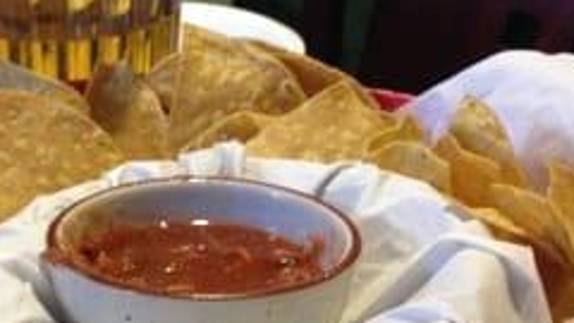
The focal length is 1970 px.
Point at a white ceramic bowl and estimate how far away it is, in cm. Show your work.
Pixel: (204, 314)
Endpoints: (49, 276), (350, 278)
Size in the image = sqrt((350 - 49)**2 + (278 - 276)**2) = 301 px
Actual size ~ 10.5 cm
Distance from the camera = focal length * actual size / size in the image = 1970 * 10.5 / 301 = 68.7 cm
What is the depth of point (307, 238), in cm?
72.4
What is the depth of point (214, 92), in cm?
87.8
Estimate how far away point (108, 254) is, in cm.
72.0
